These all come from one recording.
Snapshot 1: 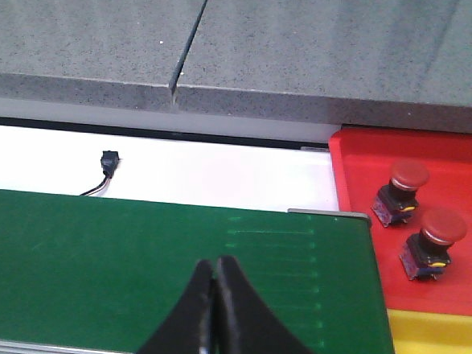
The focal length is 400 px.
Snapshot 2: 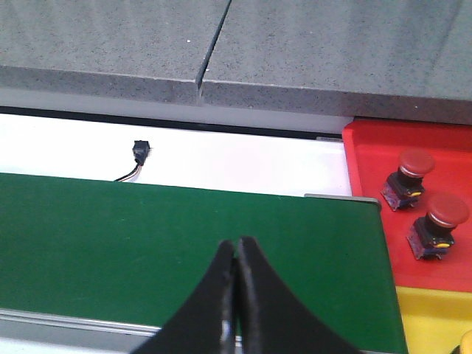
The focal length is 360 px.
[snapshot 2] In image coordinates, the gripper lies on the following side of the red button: left.
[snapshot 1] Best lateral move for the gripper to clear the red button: left.
